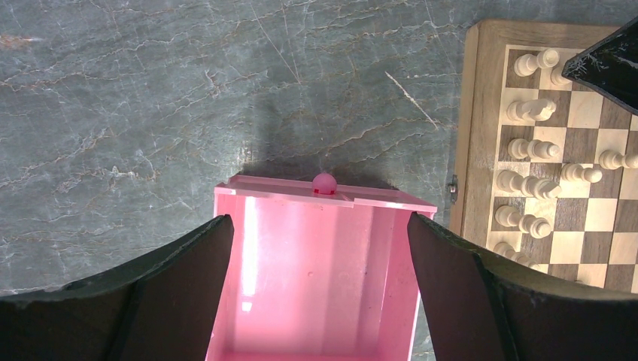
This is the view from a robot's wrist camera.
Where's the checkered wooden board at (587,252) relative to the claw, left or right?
Right, that's it.
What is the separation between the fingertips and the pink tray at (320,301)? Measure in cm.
Roughly 17.4 centimeters.
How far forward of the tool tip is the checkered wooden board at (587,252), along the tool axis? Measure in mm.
55 millimeters in the pointing direction.
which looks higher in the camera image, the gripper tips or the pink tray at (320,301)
The gripper tips are higher in the camera image.
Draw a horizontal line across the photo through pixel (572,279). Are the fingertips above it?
Yes.
